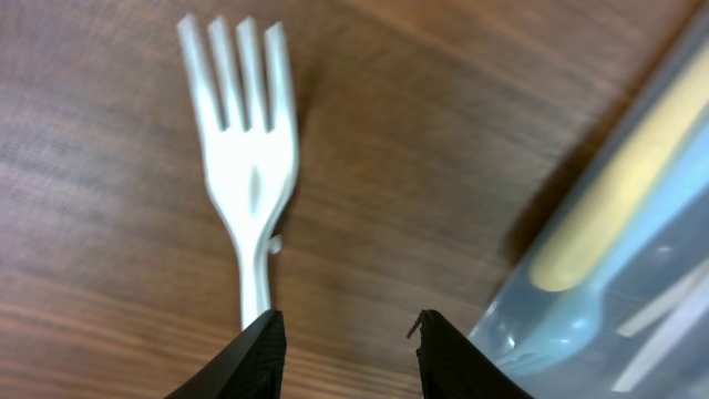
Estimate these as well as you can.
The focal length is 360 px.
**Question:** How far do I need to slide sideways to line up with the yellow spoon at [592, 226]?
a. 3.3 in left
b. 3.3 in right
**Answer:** b.

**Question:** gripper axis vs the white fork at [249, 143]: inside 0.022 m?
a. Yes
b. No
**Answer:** b.

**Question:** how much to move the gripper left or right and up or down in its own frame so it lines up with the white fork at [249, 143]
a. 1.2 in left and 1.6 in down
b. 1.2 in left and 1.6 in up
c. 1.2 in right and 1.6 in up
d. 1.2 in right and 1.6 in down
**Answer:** b.

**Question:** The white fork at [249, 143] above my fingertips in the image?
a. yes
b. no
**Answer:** a.

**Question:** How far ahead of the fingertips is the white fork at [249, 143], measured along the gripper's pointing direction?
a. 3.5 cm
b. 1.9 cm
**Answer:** a.

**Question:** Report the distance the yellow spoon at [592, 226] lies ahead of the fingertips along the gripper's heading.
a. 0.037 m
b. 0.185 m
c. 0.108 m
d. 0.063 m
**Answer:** a.

